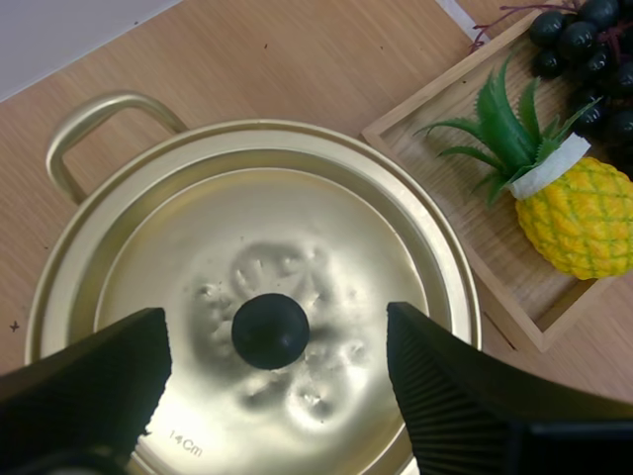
If someone viewed this photo upside down, would the pineapple at [575, 200] look higher than the black knob at [271, 329] to them?
No.
When a scanner sweeps this picture from top to bottom, does it reach the pineapple at [575, 200] earlier than the black knob at [271, 329]?
Yes.
If the column index for the black knob at [271, 329] were accidentally copied from the pineapple at [575, 200], would it be too large or too small, with columns numbered left to right?
Too large.
Scanning this image left to right, as in English, would you reach the pineapple at [575, 200] after or before the centre?
After.
